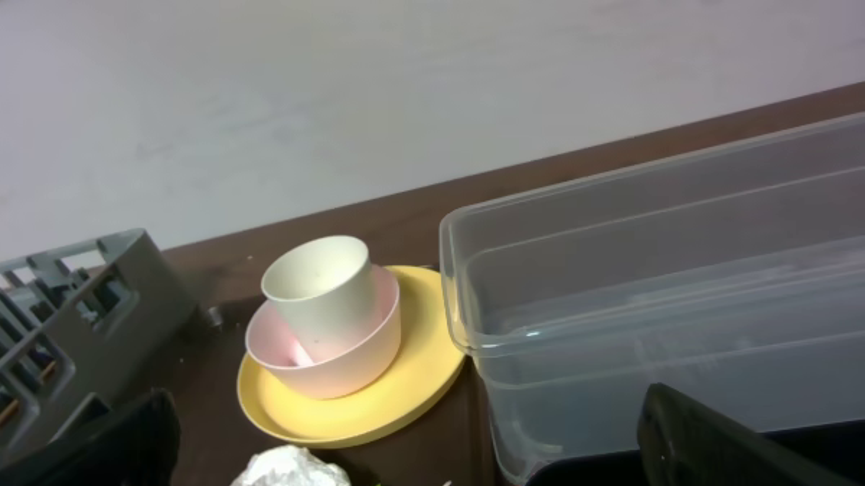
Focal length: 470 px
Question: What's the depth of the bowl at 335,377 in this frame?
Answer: 316 millimeters

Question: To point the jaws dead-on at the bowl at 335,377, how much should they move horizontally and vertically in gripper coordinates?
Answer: left 45 millimeters / down 133 millimeters

